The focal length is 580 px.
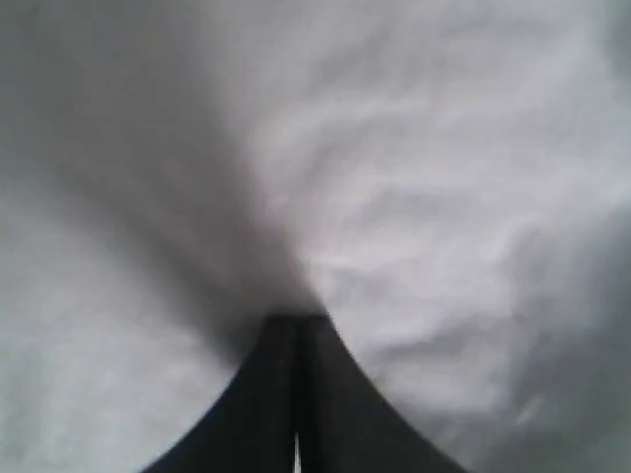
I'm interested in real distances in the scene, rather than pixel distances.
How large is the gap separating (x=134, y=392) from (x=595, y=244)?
9.8cm

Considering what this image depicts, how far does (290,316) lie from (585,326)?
0.208 feet

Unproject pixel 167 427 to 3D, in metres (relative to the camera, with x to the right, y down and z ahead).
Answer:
(-0.030, 0.039, 0.120)

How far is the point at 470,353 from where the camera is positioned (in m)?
0.130

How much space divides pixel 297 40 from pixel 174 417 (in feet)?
0.256

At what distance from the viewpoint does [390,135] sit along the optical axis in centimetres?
11.0

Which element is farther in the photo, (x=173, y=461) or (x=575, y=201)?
(x=575, y=201)

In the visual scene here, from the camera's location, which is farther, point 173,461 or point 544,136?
point 544,136

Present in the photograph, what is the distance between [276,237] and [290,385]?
32mm

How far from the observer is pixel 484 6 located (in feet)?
0.345

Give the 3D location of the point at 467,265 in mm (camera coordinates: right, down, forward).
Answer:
(31, 6, 123)

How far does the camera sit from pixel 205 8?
0.316 feet

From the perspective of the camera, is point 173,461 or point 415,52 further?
point 415,52

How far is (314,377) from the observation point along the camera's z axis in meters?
0.093

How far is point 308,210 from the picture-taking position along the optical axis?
113mm

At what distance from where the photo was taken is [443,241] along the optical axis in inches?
4.73

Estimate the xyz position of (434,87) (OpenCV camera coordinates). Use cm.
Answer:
(2.2, -2.8, 10.9)

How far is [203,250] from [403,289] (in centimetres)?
4.2

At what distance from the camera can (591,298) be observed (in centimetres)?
12.6

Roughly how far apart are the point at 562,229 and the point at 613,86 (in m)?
0.029

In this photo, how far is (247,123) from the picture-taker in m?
0.106
